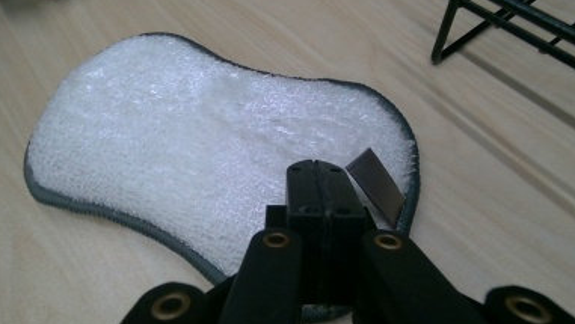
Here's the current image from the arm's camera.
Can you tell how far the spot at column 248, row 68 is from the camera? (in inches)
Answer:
6.1
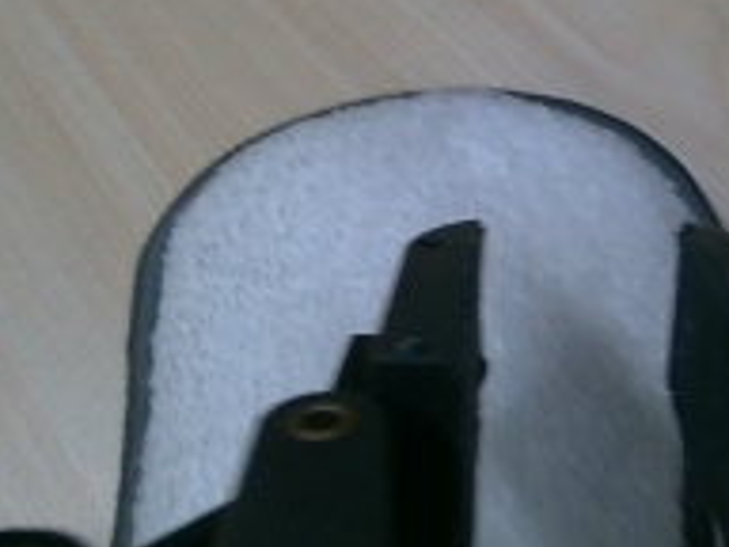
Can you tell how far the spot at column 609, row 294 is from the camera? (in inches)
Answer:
4.6
